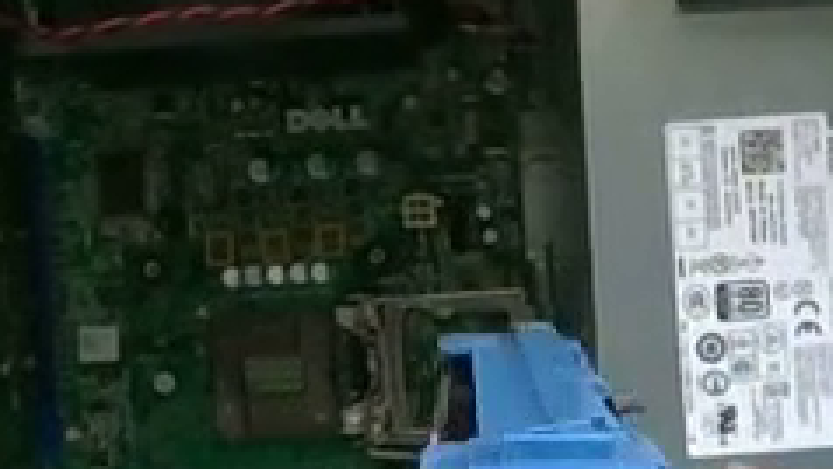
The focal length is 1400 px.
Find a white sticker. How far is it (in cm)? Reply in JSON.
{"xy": [761, 183], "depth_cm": 32.1}
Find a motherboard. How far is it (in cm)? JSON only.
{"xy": [138, 260], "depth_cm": 46.2}
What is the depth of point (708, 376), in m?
0.321
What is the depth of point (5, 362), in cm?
41.6
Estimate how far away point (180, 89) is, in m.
0.462
